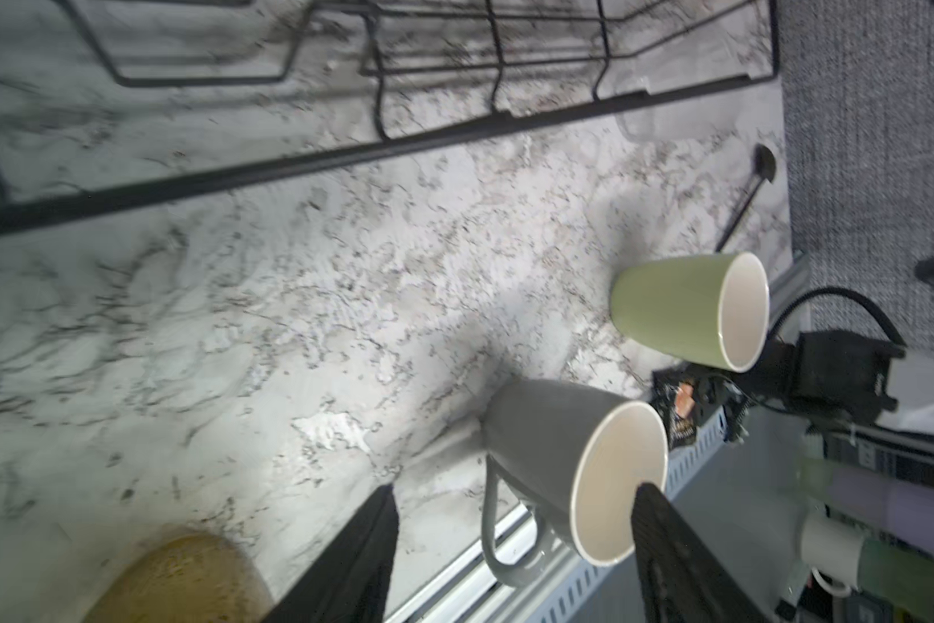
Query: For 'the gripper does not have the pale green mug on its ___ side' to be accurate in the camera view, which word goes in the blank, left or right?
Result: left
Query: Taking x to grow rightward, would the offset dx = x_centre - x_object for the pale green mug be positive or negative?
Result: negative
